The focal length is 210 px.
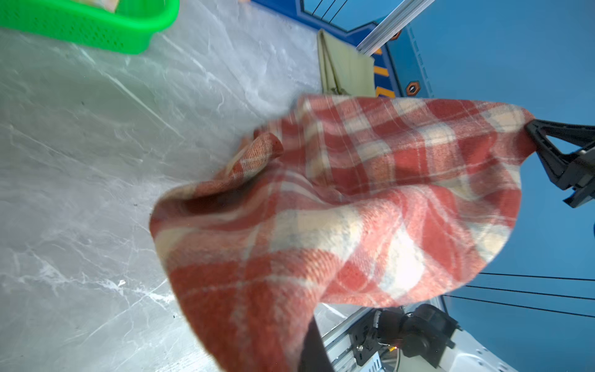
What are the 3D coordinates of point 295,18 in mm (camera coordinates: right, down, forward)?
(17, -450, 613)

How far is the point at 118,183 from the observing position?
284mm

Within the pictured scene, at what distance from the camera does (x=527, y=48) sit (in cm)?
47.8

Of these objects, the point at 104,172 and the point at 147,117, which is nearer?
the point at 104,172

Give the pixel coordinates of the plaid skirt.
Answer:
(354, 209)

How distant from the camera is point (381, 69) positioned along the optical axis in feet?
2.49

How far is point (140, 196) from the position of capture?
0.965ft

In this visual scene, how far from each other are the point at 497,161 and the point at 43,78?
0.59m

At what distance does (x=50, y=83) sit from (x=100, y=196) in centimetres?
15.0

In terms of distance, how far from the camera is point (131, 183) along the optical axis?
11.50 inches

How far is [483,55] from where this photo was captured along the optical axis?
53.6 centimetres

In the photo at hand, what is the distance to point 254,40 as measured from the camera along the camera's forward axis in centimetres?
48.2

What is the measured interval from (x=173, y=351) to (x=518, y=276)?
0.77 metres

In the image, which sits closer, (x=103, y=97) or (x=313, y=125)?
(x=103, y=97)

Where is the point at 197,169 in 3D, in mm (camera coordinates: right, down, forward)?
(-153, -20, 346)

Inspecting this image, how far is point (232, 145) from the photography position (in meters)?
0.39

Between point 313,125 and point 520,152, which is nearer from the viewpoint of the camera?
point 520,152

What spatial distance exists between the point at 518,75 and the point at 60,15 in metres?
0.84
